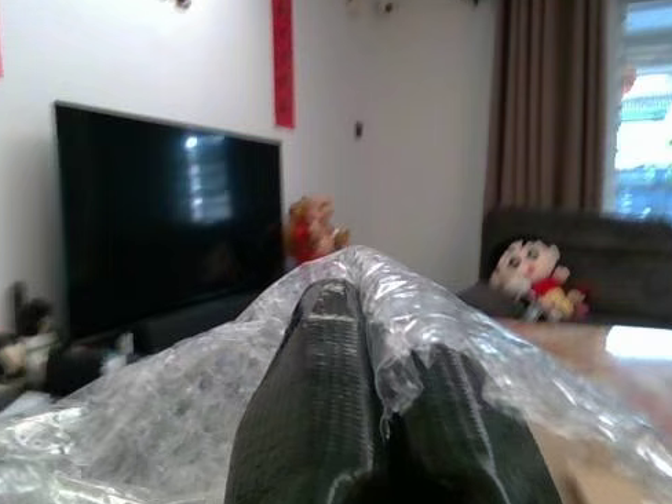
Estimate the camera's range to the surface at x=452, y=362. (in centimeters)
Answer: 6.8 cm
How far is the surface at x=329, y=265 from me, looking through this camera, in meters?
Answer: 0.104 m
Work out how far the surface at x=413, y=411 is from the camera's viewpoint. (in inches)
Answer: 2.4 in
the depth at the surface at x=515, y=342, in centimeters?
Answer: 10.5 cm
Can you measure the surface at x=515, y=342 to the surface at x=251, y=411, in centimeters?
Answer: 5.9 cm
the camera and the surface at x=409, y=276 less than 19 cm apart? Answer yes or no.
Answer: yes
